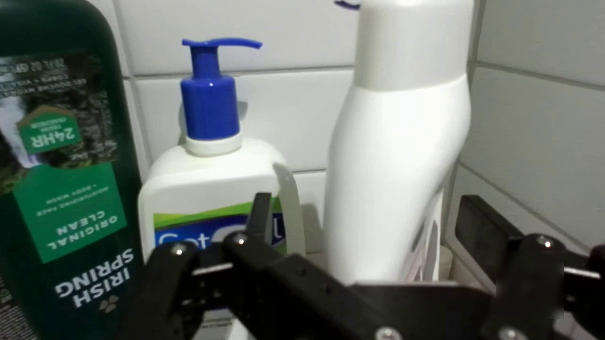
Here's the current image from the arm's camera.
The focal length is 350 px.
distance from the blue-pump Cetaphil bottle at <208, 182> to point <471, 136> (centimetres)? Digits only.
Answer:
18.7
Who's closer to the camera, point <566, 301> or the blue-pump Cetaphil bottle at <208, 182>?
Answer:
point <566, 301>
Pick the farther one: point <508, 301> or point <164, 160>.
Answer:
point <164, 160>
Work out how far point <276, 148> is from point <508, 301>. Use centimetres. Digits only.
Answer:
18.9
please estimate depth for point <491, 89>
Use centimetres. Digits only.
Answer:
22.6
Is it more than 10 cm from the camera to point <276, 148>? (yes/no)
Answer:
Yes.
